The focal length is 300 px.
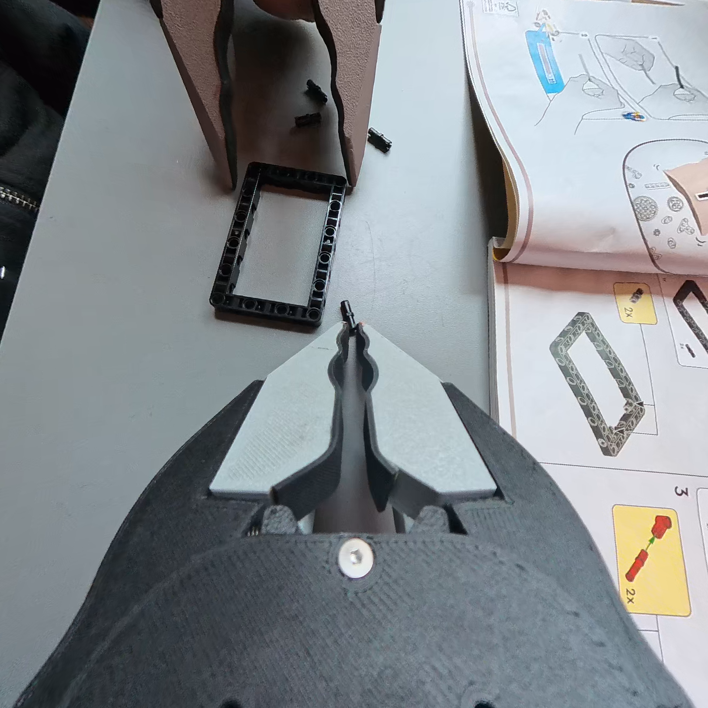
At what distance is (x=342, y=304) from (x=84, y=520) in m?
0.150

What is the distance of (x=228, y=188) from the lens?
0.559ft

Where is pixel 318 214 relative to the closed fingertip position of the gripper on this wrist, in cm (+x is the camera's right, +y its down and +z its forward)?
(-2.0, -6.6, 1.7)

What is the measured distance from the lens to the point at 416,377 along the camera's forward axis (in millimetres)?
98

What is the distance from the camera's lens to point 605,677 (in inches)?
1.51

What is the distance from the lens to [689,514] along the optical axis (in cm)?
13.6

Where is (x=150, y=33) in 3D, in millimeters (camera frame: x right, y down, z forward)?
(-133, -210, 195)

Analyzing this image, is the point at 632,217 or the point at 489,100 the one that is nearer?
the point at 632,217

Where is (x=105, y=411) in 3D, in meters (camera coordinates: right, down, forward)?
(-0.116, 0.027, 0.139)

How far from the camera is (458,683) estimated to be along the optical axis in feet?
0.124

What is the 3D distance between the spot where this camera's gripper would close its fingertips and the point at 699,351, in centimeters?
18.0

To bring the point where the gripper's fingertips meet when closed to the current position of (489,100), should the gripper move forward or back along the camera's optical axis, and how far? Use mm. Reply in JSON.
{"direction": "forward", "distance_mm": 29}

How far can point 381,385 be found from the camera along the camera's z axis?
0.094 meters

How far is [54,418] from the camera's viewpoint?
5.41 inches

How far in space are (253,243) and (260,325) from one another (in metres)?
0.048

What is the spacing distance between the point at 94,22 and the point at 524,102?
281 mm

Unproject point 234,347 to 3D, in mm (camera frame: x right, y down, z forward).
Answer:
(-60, -3, 150)

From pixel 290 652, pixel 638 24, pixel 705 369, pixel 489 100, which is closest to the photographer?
pixel 290 652

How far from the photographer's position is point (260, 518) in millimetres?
60

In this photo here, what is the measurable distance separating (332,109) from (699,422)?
0.266 m

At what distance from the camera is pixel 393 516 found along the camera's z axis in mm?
133

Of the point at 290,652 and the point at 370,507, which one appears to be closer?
the point at 290,652

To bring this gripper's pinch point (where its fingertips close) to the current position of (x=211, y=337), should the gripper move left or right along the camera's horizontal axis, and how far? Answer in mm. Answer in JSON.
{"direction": "left", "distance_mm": 72}

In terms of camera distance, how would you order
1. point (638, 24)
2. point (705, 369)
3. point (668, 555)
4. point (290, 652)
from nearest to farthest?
point (290, 652), point (668, 555), point (705, 369), point (638, 24)

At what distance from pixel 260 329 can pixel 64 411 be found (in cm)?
9.6

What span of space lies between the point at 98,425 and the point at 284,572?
140 mm
